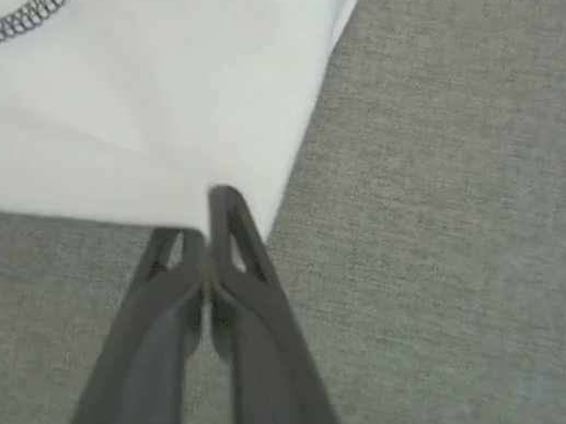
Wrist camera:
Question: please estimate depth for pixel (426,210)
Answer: 17.2 cm

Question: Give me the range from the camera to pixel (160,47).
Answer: 14.7 cm

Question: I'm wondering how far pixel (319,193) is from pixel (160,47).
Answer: 6.5 cm

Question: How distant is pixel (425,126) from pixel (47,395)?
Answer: 14.3 cm

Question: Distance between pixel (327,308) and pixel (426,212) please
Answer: 4.1 cm

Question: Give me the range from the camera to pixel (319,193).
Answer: 16.9 cm

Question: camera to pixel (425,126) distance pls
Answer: 17.4 cm

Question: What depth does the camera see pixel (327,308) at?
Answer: 16.6 cm

